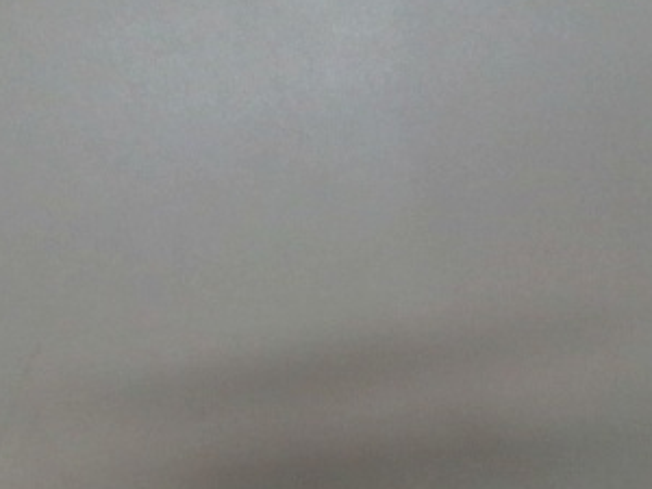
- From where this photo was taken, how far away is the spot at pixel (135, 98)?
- Roughly 568mm.
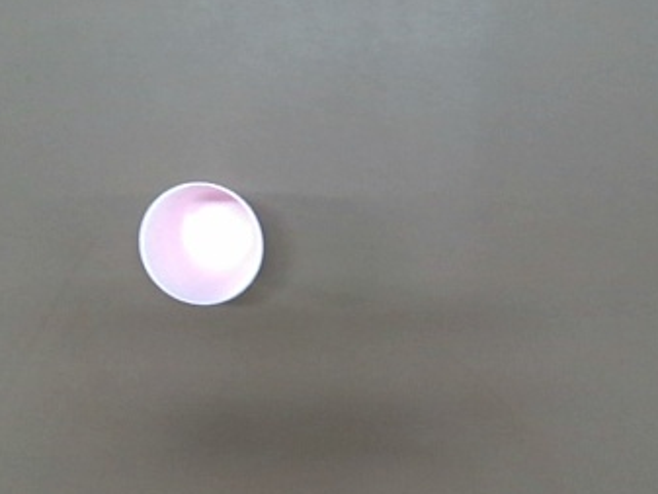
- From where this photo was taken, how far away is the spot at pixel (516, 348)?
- Roughly 566mm.
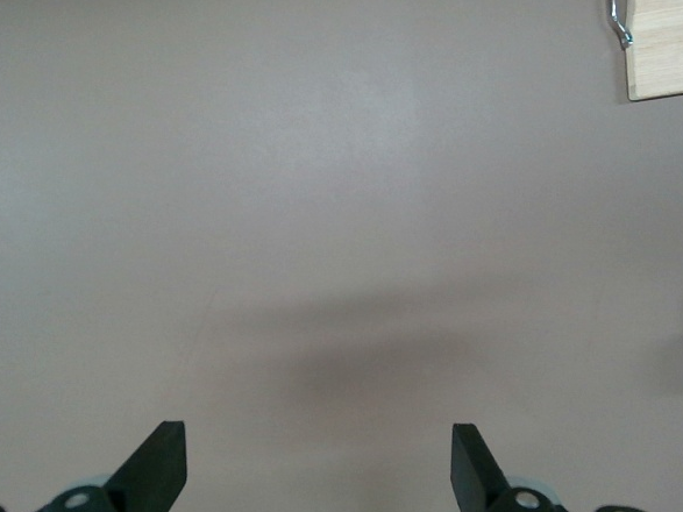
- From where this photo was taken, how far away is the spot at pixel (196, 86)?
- Roughly 545mm.
